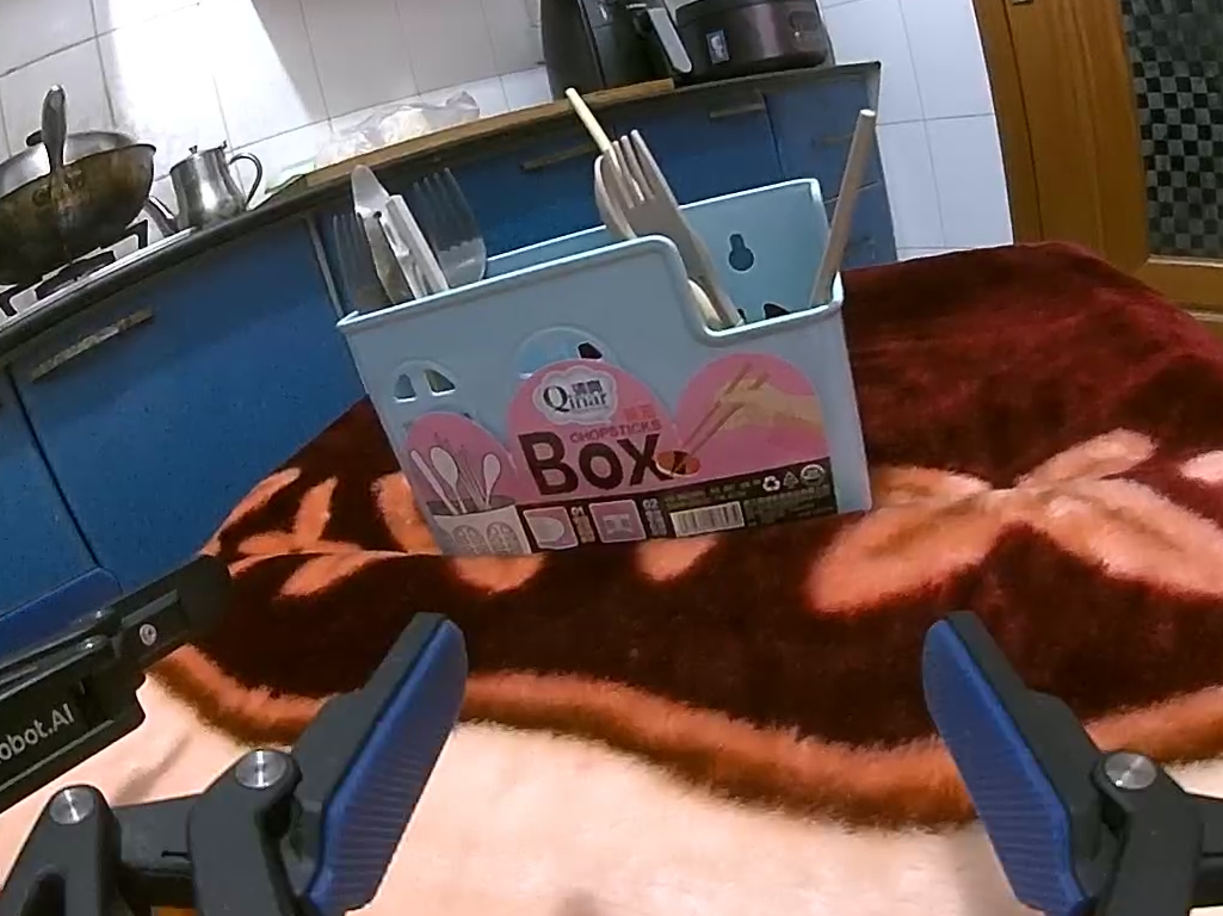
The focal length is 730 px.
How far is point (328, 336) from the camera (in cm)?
74.9
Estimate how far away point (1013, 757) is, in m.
0.073
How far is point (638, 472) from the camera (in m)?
0.262
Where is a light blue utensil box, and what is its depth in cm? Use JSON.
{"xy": [559, 401], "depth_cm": 25.3}
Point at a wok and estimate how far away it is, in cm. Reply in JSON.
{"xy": [102, 196], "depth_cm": 63.4}
